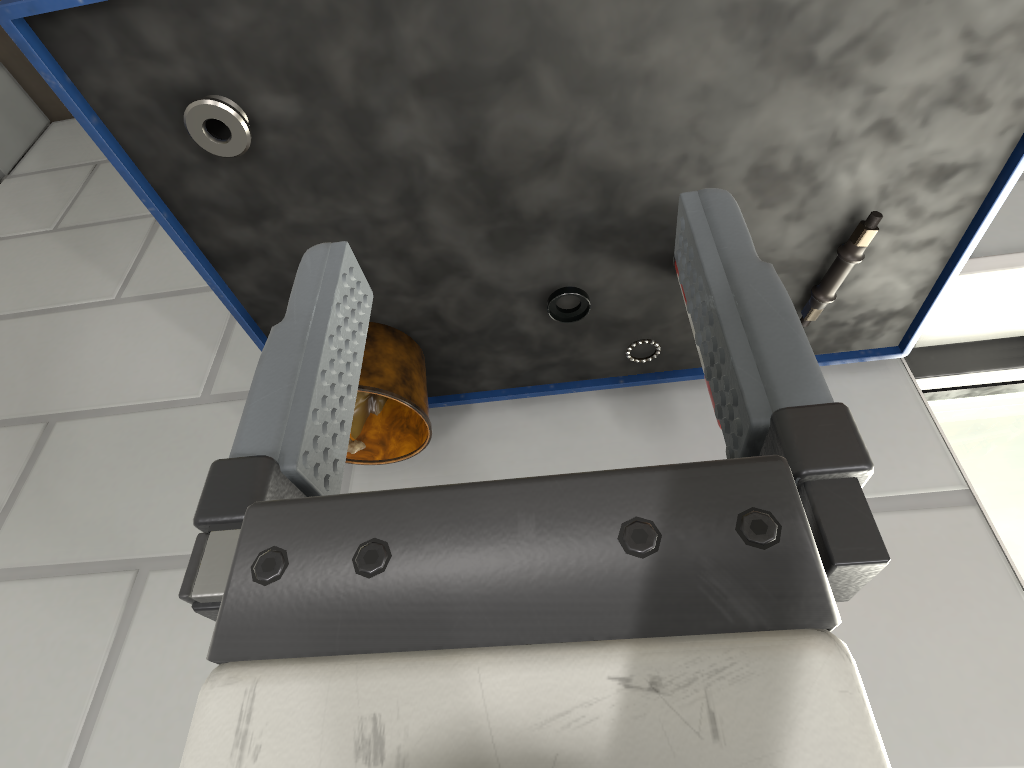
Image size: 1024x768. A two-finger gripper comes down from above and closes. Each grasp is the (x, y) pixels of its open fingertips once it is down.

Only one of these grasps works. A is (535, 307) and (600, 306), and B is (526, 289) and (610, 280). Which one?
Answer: A

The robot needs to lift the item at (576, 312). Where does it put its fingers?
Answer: [[557, 331], [583, 269]]

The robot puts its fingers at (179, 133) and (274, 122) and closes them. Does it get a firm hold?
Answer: Yes

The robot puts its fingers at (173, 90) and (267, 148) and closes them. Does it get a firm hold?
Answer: Yes

